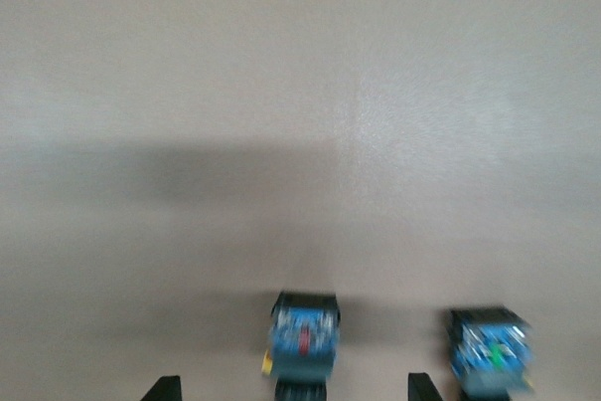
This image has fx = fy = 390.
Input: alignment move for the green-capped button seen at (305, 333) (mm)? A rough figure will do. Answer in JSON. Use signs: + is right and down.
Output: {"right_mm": 4, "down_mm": -10}
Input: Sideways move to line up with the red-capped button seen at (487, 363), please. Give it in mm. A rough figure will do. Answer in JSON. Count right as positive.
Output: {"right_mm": 95}
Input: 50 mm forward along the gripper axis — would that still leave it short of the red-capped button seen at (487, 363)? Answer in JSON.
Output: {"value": false}
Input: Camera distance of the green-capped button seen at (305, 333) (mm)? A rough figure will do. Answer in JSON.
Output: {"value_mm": 191}
